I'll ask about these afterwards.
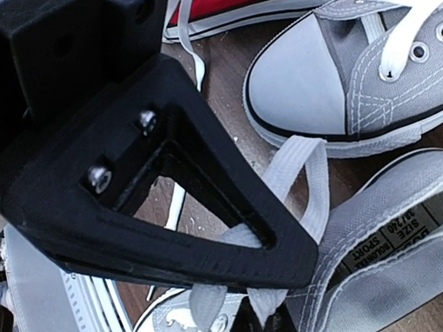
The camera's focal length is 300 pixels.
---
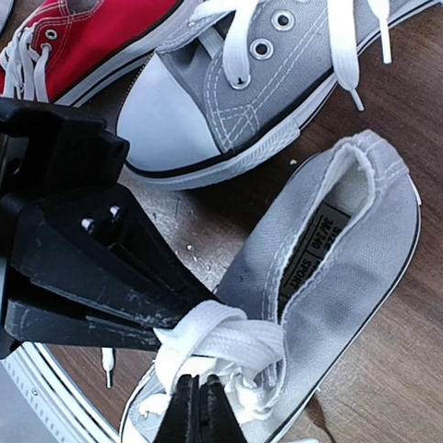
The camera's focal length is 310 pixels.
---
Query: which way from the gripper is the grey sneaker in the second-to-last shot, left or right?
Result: right
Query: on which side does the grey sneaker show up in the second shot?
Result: right
